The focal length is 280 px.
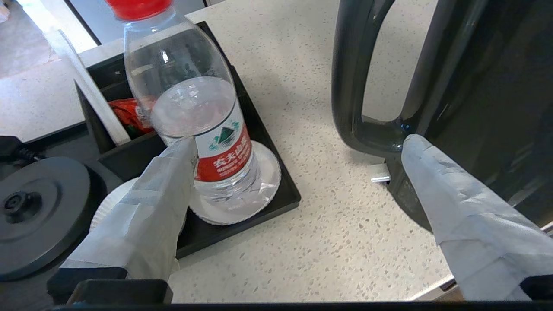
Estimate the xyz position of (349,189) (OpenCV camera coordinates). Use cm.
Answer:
(7.5, 3.1, 29.1)

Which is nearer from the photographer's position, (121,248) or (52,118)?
(121,248)

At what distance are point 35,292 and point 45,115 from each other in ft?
0.972

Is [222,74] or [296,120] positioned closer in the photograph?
[222,74]

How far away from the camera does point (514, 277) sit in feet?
0.231

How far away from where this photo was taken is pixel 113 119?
30.7cm

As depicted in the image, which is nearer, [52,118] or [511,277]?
[511,277]

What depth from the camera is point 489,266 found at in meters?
0.078

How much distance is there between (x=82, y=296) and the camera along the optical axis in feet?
0.197

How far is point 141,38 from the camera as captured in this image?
0.148 m

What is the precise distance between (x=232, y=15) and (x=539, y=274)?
0.584m

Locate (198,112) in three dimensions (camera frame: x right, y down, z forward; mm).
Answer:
(-52, -31, 184)

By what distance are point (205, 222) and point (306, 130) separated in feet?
0.524

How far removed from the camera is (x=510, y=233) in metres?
0.078

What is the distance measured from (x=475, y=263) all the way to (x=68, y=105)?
553mm

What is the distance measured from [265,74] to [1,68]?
3452 millimetres

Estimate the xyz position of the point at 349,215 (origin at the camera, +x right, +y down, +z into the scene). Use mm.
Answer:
(71, 55, 275)

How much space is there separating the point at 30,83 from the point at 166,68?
0.521m

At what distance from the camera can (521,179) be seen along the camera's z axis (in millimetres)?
163

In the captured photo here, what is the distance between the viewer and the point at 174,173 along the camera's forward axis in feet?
0.356

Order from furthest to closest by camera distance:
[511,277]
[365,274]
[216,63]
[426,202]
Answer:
[365,274] → [216,63] → [426,202] → [511,277]

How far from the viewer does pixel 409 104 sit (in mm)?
197

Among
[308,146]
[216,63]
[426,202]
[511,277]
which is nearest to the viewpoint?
[511,277]
